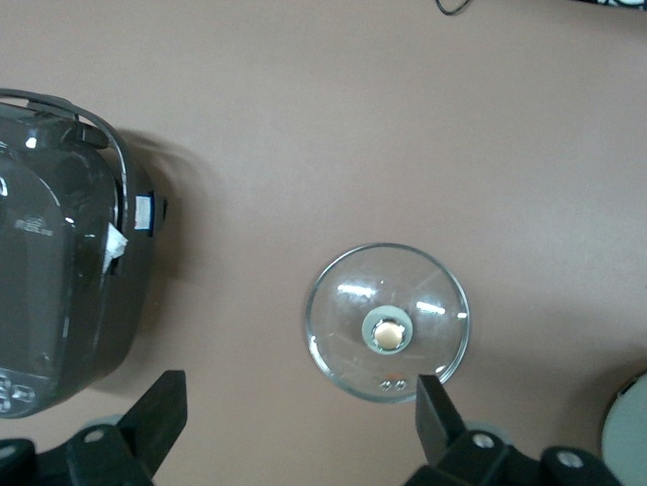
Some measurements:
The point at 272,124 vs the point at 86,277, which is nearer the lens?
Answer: point at 86,277
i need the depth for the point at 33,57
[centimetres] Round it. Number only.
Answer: 61
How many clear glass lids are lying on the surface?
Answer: Just one
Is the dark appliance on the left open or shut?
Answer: Its top looks shut.
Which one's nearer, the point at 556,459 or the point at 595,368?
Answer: point at 556,459
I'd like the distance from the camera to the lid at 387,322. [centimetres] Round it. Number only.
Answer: 53
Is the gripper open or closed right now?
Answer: The gripper is open, with a wide gap between its two black fingers.
